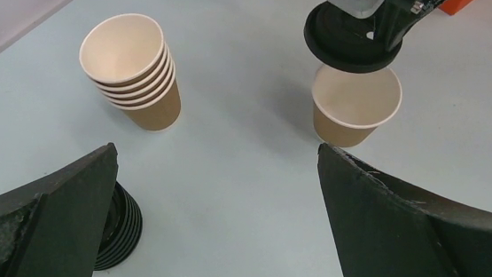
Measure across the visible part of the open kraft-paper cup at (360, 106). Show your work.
Actual size ≈ 8.1 cm
Edges: (313, 105), (398, 108)
Apparent size = √((398 − 313)² + (108 − 105)²) = 85 px
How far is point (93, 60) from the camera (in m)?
0.362
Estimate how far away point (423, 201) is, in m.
0.085
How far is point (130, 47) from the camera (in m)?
0.391
